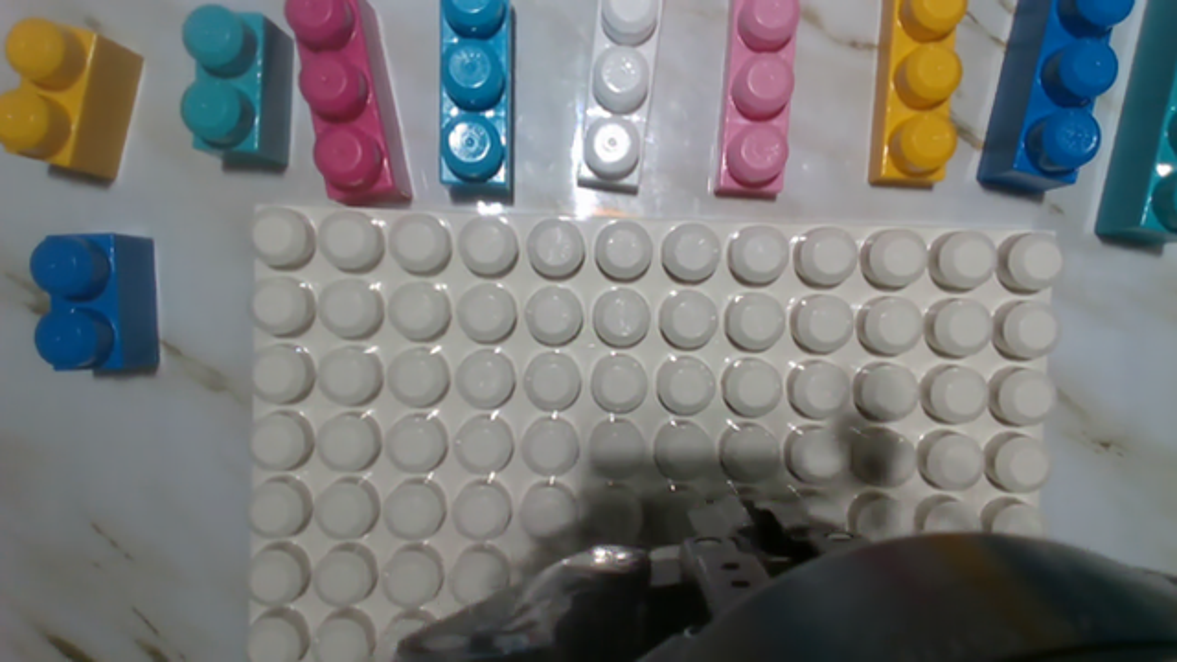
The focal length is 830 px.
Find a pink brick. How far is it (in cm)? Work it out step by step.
Position in the image: (762, 39)
Edge pixels: (725, 94), (789, 100)
Size in the image = √((789 - 725)² + (100 - 94)²) = 64 px
True size ≈ 3.0 cm
Distance = focal length · true size / size in the image = 830 · 3.0 / 64 = 38.9 cm
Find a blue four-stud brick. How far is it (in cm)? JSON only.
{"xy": [234, 107], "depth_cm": 36.3}
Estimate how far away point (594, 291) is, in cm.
39.9
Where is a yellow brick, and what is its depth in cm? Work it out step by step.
Position in the image: (913, 144)
Edge pixels: (875, 88), (949, 94)
Size in the image = √((949 - 875)² + (94 - 88)²) = 74 px
True size ≈ 3.6 cm
Distance = focal length · true size / size in the image = 830 · 3.6 / 74 = 40.4 cm
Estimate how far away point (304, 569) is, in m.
0.395
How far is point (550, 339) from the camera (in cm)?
38.8
